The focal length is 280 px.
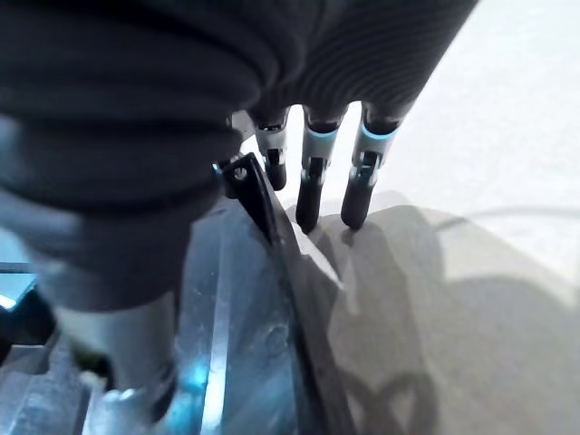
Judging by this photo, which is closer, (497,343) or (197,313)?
(497,343)

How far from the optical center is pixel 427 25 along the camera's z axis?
2.74 inches

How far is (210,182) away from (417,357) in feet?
0.347

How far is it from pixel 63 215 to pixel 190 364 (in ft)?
0.373

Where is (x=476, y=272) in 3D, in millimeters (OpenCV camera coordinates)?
(87, 18, 124)

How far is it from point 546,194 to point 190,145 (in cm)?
15.7

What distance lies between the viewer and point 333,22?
6.3 centimetres

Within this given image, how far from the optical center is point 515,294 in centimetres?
11.3

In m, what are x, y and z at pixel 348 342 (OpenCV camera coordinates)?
(0.033, 0.050, 0.129)

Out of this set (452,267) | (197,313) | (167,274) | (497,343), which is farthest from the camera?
(197,313)

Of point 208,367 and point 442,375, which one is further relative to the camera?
point 208,367

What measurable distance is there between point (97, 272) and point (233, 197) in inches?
2.98

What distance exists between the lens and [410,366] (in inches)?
4.47

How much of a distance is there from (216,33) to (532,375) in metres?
0.139

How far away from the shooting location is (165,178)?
2.43 inches

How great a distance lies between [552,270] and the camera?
0.366 ft

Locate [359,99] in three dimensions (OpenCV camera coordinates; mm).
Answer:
(27, -43, 93)

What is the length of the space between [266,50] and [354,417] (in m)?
0.124

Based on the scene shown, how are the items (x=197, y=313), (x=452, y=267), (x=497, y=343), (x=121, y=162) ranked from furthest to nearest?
(x=197, y=313)
(x=452, y=267)
(x=497, y=343)
(x=121, y=162)

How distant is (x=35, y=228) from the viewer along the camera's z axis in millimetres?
60

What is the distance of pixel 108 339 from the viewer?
79 mm

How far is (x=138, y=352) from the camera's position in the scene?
0.279 ft

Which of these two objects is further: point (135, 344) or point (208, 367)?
point (208, 367)
